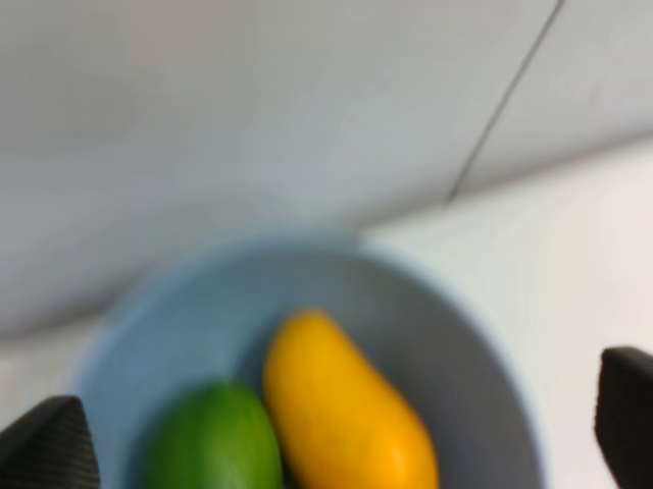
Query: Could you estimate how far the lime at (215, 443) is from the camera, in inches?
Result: It's about 10.5 inches away.
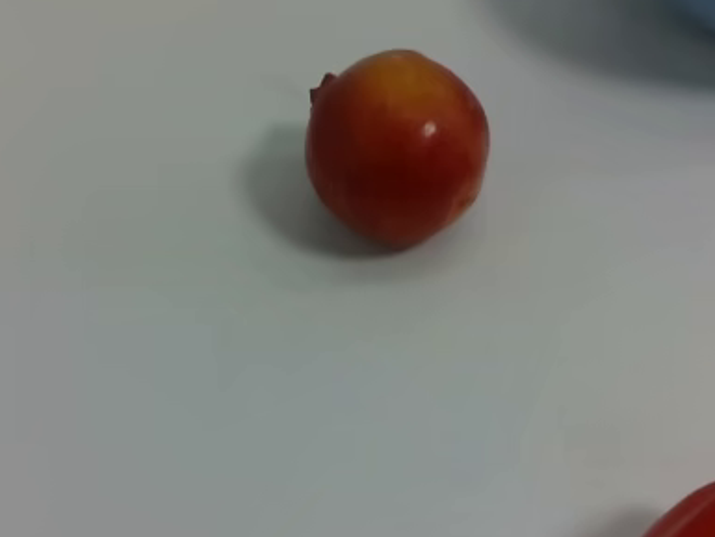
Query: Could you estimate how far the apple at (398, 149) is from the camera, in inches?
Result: It's about 16.8 inches away.
